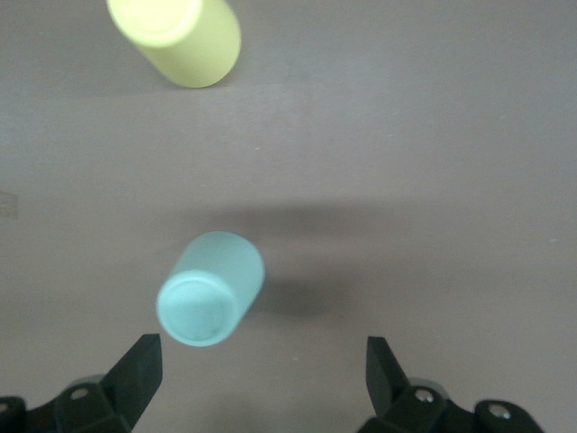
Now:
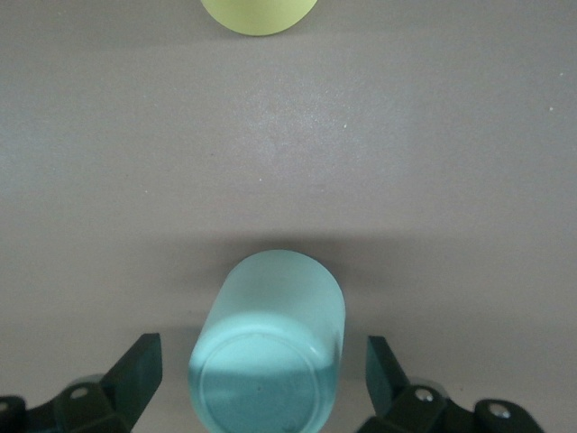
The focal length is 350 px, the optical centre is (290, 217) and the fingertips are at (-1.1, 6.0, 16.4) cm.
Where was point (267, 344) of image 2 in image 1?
[198, 287]
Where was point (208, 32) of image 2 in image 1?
[161, 85]
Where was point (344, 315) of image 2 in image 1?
[264, 269]
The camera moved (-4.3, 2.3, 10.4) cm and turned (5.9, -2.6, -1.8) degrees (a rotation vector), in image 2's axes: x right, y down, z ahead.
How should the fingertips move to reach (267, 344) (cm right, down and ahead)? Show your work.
Same point in image 1: (198, 287)
Lens distortion: small
Corrected for the turn = (198, 287) rotated by (-5.9, 2.6, 1.8) degrees = (210, 322)
Shift in x = 210 - 267 = -57 px
Pixels from centre = 210 - 290 = -80 px
Depth = (focal length * move right - pixels from centre * move ahead) / shift = (350 * (-4.3) - (-80) * 10.4) / (-57) = (-1505 - (-832)) / (-57) = -673 / (-57) = 11.8 cm
Right of the camera = (x - centre x) * depth / focal length = (267 - 290) * 11.8 / 350 = -0.8 cm
Down from the camera = (y - centre y) * depth / focal length = (344 - 217) * 11.8 / 350 = 4.3 cm
Offset = (right, down, depth) - fingertips = (-0.8, 4.3, 11.8) - (-1.1, 6.0, 16.4) = (0.3, -1.7, -4.6) cm
Would the fingertips close on that exact spot? no
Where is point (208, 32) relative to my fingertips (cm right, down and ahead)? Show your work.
Same point in image 1: (161, 85)
Lens distortion: small
Corrected for the turn = (161, 85) rotated by (-5.9, 2.6, 1.8) degrees = (186, 123)
Shift in y = 123 - 32 = 91 px
Pixels from centre = 123 - 217 = -94 px
Depth = (focal length * move down - pixels from centre * move ahead) / shift = (350 * 2.3 - (-94) * 10.4) / 91 = (805 - (-977.6)) / 91 = 1782.6 / 91 = 19.6 cm
Right of the camera = (x - centre x) * depth / focal length = (208 - 290) * 19.6 / 350 = -4.6 cm
Down from the camera = (y - centre y) * depth / focal length = (32 - 217) * 19.6 / 350 = -10.4 cm
Offset = (right, down, depth) - fingertips = (-4.6, -10.4, 19.6) - (-1.1, 6.0, 16.4) = (-3.5, -16.4, 3.2) cm
Would the fingertips close on that exact spot? no
